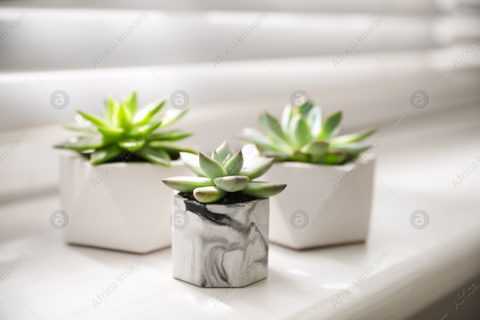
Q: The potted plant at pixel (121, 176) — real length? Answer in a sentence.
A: Along its longest axis, the potted plant at pixel (121, 176) measures 11.4 cm.
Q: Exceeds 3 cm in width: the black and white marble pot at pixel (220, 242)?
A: yes
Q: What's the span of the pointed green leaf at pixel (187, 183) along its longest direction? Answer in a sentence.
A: The true length of the pointed green leaf at pixel (187, 183), not its pixel size, is 3.3 cm.
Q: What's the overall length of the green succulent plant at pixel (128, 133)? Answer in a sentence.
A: Measured along its longest side, the green succulent plant at pixel (128, 133) is about 10.1 cm.
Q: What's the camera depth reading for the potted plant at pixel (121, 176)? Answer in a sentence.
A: The camera is separated from the potted plant at pixel (121, 176) by 47.3 cm.
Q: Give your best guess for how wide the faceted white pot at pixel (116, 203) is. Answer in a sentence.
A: From the image, the width of the faceted white pot at pixel (116, 203) is estimated at 8.1 cm.
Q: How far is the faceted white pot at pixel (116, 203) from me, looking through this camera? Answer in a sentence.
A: The picture puts the faceted white pot at pixel (116, 203) at a depth of 47.6 cm.
